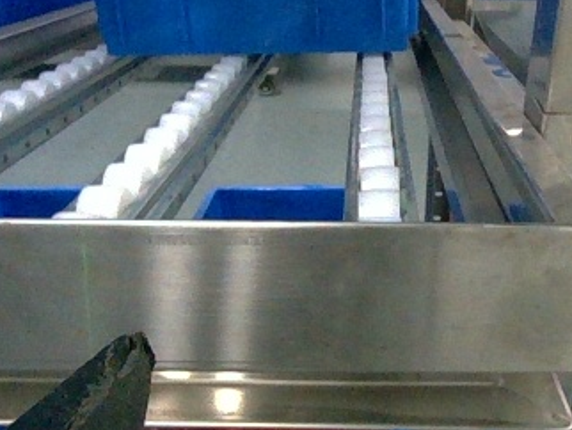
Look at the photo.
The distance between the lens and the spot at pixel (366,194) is 15 inches.
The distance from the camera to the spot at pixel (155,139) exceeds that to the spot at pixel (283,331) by 7 inches.
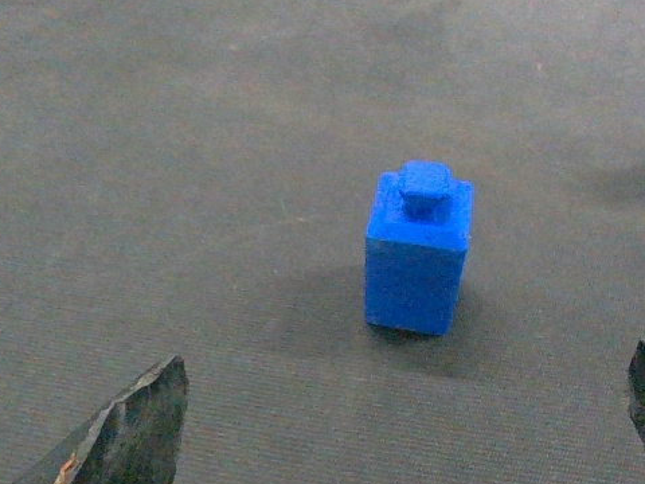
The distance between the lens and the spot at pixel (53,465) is 3 inches.
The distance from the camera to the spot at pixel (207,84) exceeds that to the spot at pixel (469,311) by 7 inches.
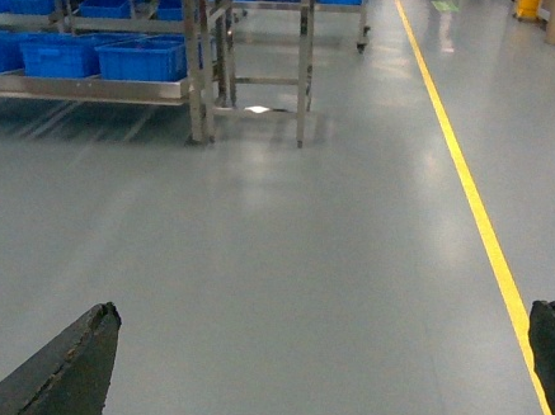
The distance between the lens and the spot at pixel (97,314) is 4 inches.
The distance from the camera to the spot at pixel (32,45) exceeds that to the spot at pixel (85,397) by 92 inches.
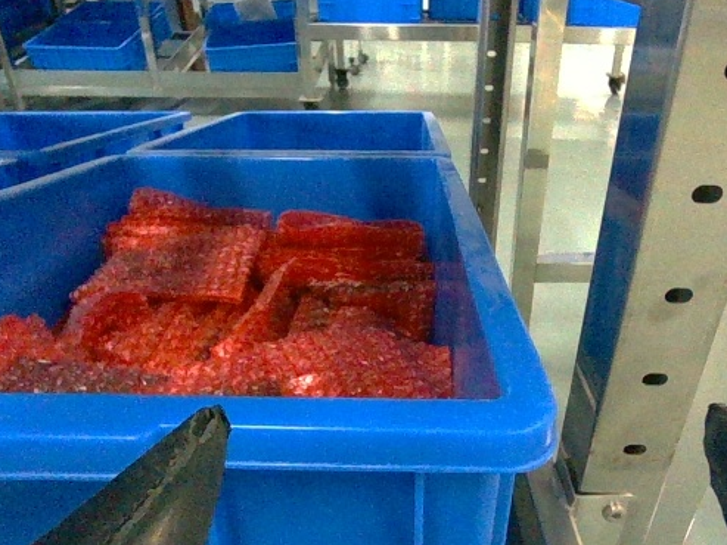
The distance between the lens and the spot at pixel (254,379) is 13 inches.
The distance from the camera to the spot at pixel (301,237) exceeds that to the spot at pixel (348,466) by 14 inches.
